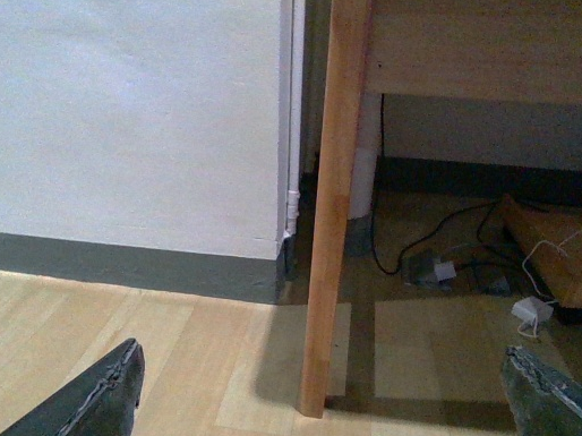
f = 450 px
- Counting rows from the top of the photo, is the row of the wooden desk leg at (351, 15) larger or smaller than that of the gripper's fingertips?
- Smaller.
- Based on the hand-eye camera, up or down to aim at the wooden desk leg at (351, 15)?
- Up.
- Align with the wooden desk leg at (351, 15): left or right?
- Right.
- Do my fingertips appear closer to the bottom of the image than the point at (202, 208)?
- Yes.
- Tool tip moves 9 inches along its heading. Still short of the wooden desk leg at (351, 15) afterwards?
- Yes.
